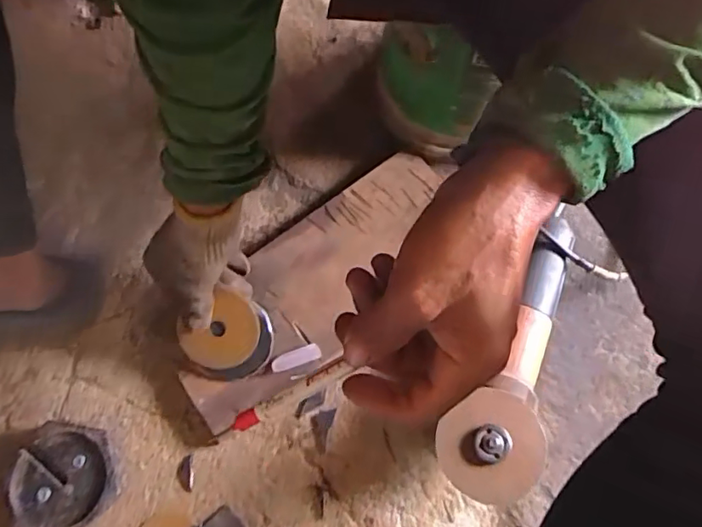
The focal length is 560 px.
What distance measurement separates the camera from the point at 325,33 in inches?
27.71

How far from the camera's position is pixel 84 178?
2.106 ft

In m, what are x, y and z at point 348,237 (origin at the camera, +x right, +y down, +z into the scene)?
(-0.002, -0.027, 0.596)

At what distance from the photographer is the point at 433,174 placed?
622mm

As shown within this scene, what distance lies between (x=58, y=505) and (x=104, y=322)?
174 mm

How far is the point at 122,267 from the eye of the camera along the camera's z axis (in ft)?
1.972

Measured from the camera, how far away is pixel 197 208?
0.443m

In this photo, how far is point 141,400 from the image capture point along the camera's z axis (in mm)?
552

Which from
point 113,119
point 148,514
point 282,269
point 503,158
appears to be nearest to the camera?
point 503,158

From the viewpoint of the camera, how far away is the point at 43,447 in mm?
514

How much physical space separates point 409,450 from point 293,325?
164 millimetres

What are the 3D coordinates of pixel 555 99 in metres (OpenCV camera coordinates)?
(0.084, -0.068, 0.231)

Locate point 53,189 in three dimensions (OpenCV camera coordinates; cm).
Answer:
(-33.3, -8.2, 62.8)

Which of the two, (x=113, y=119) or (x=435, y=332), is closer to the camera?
(x=435, y=332)

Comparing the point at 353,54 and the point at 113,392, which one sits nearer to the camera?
the point at 113,392

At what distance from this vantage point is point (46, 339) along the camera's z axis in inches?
22.04

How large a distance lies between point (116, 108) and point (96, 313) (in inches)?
10.30

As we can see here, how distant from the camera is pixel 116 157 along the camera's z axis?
657mm

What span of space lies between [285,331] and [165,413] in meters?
0.140

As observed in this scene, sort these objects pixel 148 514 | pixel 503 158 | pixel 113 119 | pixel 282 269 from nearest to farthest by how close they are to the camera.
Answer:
1. pixel 503 158
2. pixel 148 514
3. pixel 282 269
4. pixel 113 119

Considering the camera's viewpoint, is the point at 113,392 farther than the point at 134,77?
No

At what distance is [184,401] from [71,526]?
0.137 metres

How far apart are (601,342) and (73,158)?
24.26 inches
